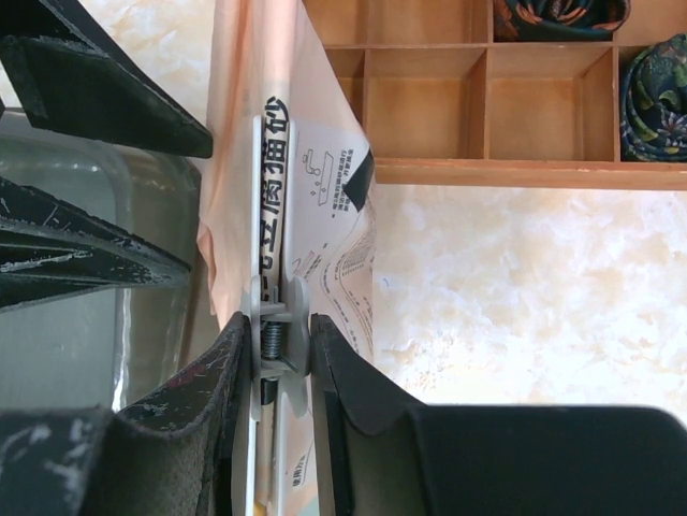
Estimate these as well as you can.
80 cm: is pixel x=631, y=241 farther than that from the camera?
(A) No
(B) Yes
A
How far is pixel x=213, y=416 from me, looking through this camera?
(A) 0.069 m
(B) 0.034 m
A
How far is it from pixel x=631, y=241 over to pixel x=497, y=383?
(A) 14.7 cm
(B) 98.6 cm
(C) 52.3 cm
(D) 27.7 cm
A
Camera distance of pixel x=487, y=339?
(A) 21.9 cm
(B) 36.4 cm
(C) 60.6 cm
B
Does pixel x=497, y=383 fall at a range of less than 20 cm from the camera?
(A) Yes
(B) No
B
